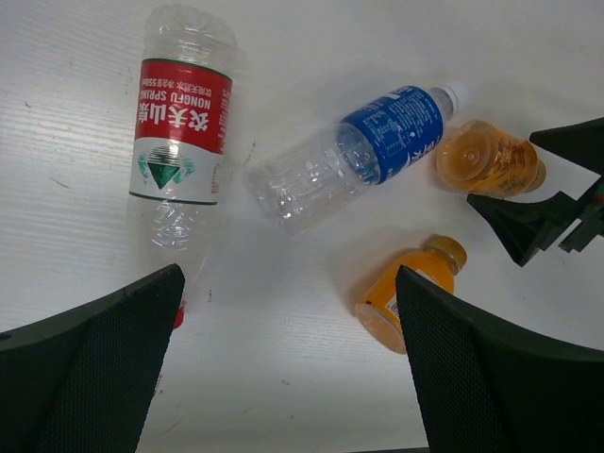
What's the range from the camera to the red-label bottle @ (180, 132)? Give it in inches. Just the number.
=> 9.4
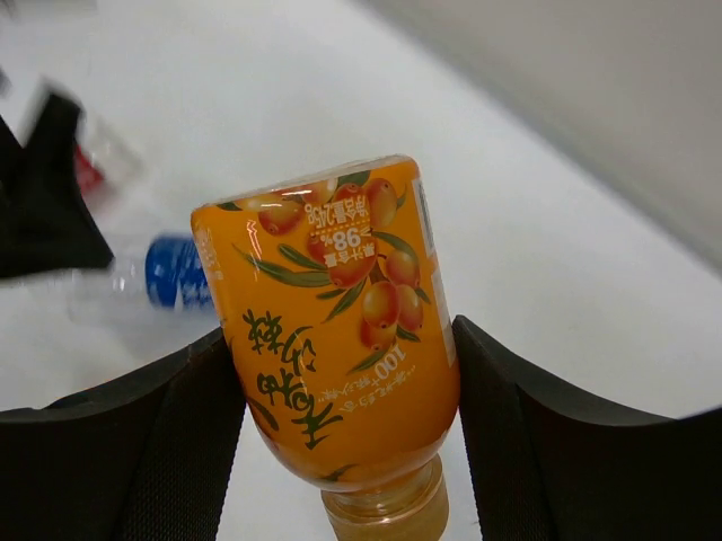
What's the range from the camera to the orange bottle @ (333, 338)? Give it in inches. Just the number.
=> 3.9
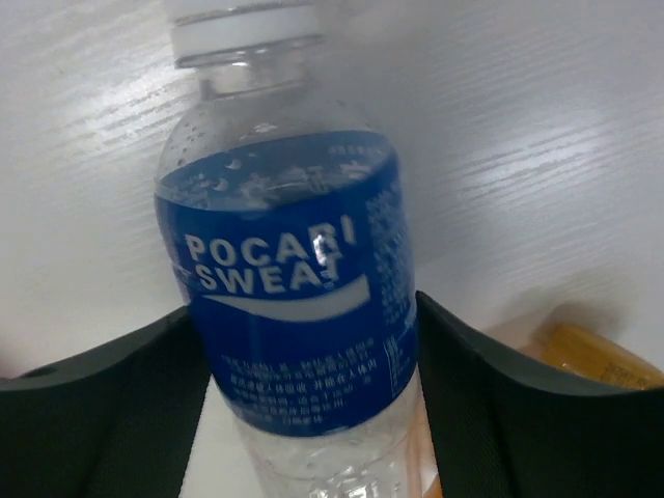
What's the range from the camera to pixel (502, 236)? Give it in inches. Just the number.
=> 6.0
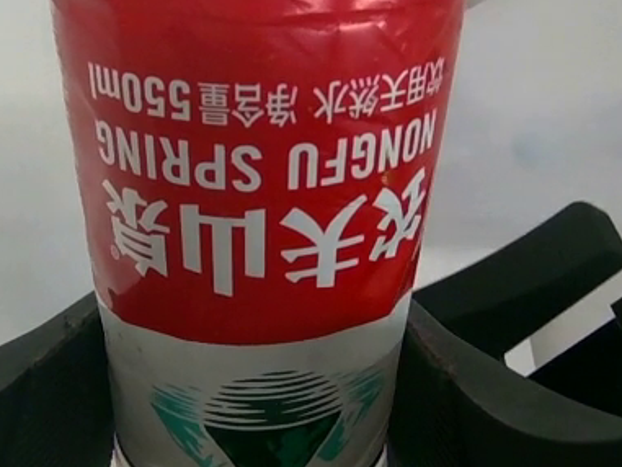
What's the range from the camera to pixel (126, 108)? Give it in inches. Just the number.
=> 3.0
